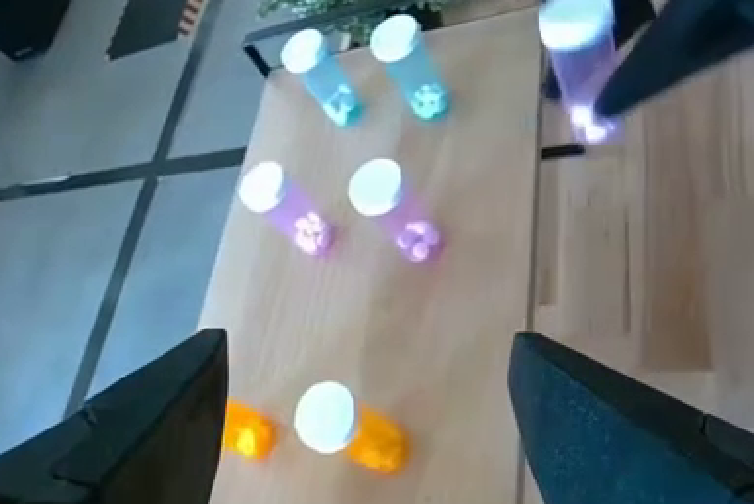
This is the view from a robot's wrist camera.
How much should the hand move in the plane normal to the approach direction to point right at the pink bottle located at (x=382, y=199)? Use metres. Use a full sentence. The sideways and vertical offset from the gripper's axis to the pink bottle located at (x=382, y=199) is 0.016 m to the right and 0.020 m down.
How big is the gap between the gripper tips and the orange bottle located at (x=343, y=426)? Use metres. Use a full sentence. Measured from the fingertips, the orange bottle located at (x=343, y=426) is 0.139 m away.
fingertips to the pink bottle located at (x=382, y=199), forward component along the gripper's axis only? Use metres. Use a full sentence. The approach-axis offset between the TCP and the pink bottle located at (x=382, y=199) is 0.182 m.
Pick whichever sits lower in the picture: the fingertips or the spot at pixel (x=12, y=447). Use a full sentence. In the picture, the spot at pixel (x=12, y=447) appears lower than the fingertips.
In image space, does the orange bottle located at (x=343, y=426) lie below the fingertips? Yes.
